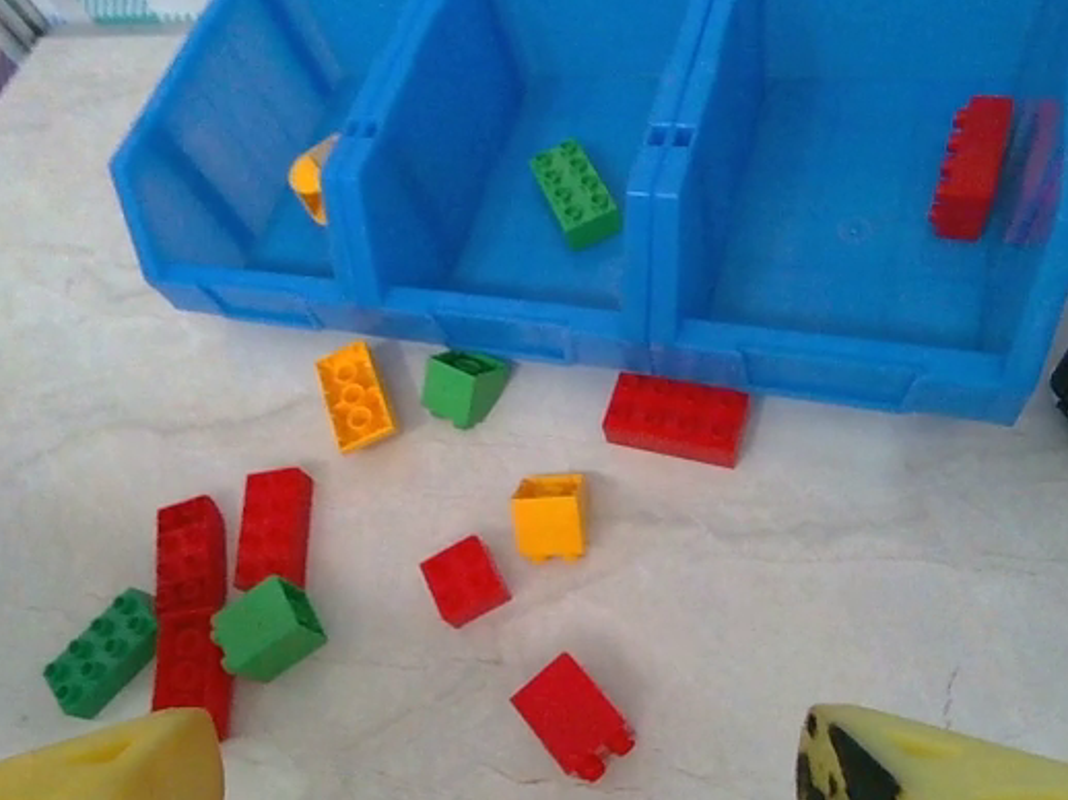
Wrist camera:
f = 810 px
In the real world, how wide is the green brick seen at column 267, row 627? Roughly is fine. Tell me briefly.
Just about 2 in.
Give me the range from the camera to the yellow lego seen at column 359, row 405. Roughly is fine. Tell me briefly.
About 17 in from the camera.
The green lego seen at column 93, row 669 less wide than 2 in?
Yep
